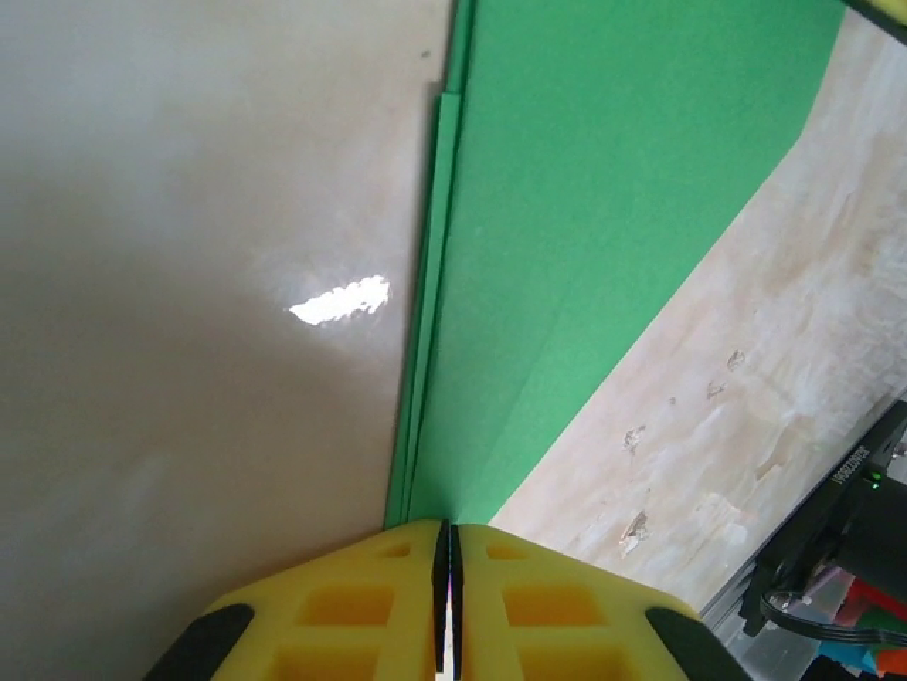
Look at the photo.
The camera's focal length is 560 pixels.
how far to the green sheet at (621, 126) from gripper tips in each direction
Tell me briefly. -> Should be 2.6 cm right, 6.5 cm up and 2.3 cm forward.
